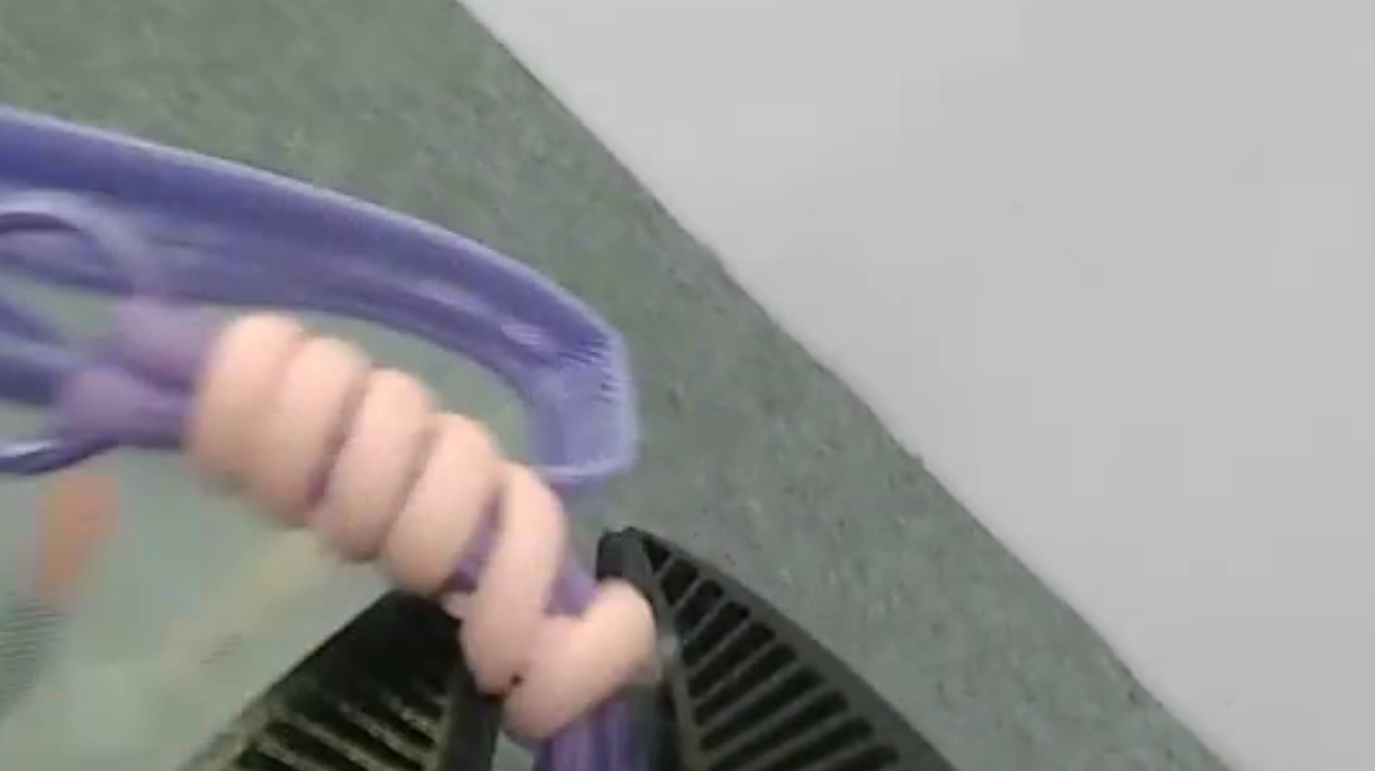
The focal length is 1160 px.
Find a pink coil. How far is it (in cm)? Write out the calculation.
Location: (340, 445)
Endpoints: (215, 340), (622, 683)
Apparent span = √((622 − 215)² + (683 − 340)²) = 532 px
Physical span ≈ 4.6 cm
Distance = focal length × physical span / apparent span = 1160 × 4.6 / 532 = 10.0 cm
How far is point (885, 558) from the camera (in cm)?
52.4
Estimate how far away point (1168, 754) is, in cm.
57.7
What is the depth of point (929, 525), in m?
0.56
